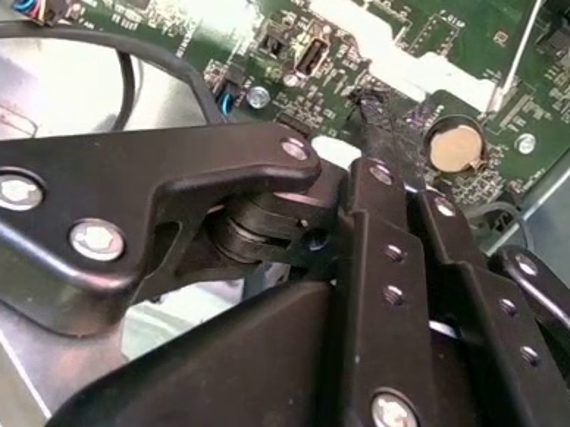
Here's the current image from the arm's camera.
Q1. Estimate the camera's range to the point at (548, 162).
Options: 367 mm | 217 mm
A1. 217 mm

Q2. In this picture, how far from the camera is the point at (529, 88)?
Options: 199 mm | 97 mm | 47 mm
A2. 199 mm

Q3. What distance separates the point at (337, 72) from the point at (484, 370)?
Options: 228 mm | 380 mm | 82 mm | 137 mm
A3. 137 mm

Q4. The point at (548, 162) to the point at (529, 88), how far?
Options: 70 mm | 34 mm | 16 mm
A4. 34 mm

Q5. I'm trying to tell which is farther from the camera, the point at (337, 72) or the point at (197, 360).
Options: the point at (197, 360) | the point at (337, 72)
A5. the point at (337, 72)

Q6. Tell me the distance from the camera to the point at (484, 370).
Options: 84 mm | 126 mm
A6. 84 mm

Q7. The point at (304, 373) or the point at (147, 85): which one is nearer the camera?
Options: the point at (304, 373) | the point at (147, 85)
A7. the point at (304, 373)

